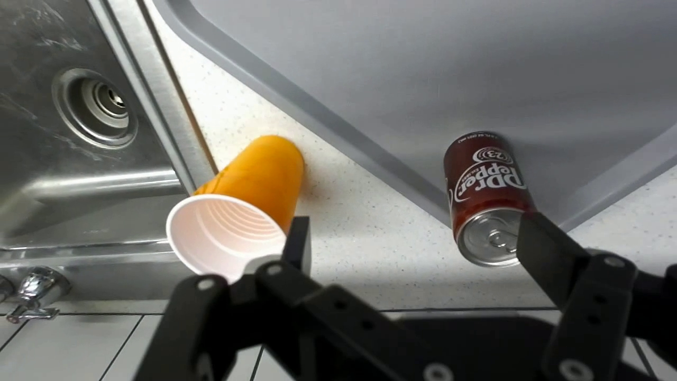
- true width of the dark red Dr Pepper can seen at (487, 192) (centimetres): 5
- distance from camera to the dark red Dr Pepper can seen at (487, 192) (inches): 10
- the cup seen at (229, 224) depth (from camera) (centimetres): 33
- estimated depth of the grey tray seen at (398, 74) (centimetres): 31
